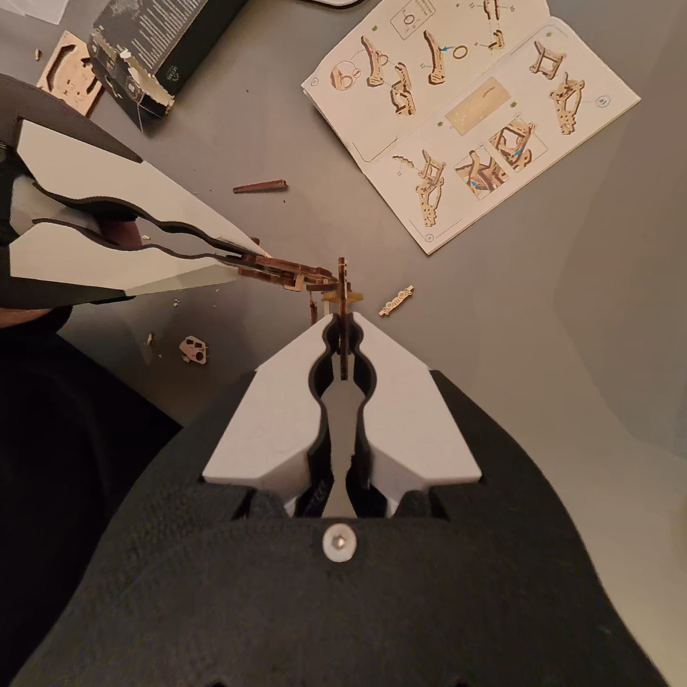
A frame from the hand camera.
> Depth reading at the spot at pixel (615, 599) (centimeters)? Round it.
18
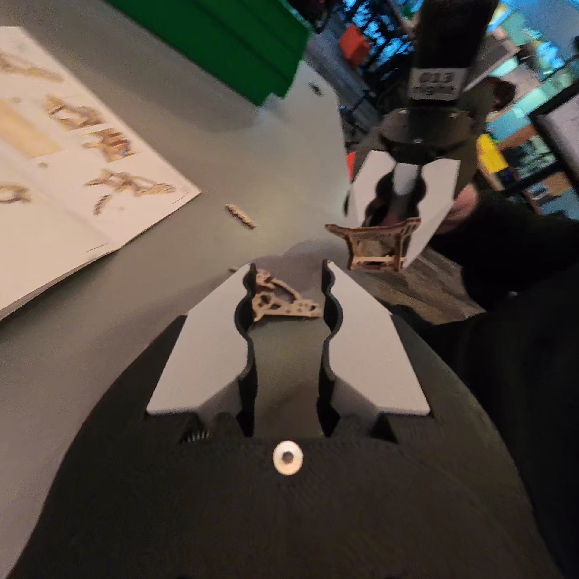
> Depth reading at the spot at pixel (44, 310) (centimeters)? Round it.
13
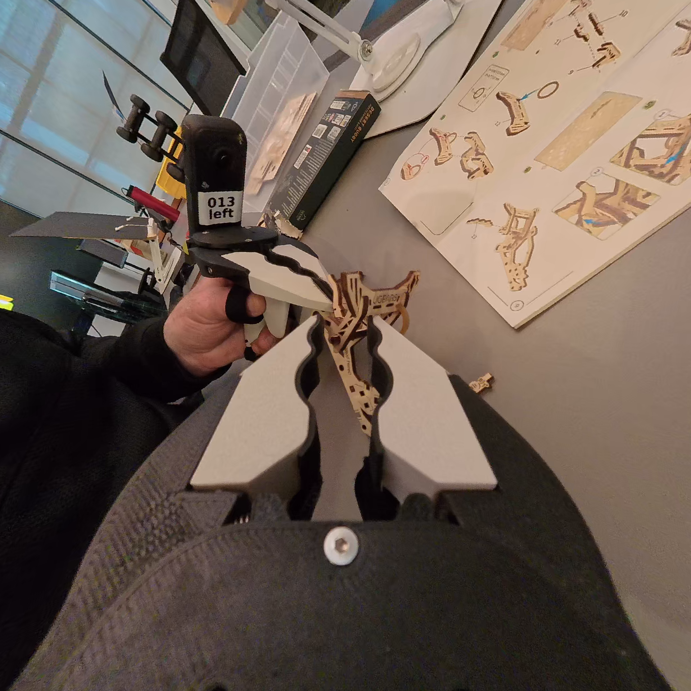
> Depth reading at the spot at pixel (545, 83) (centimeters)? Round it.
17
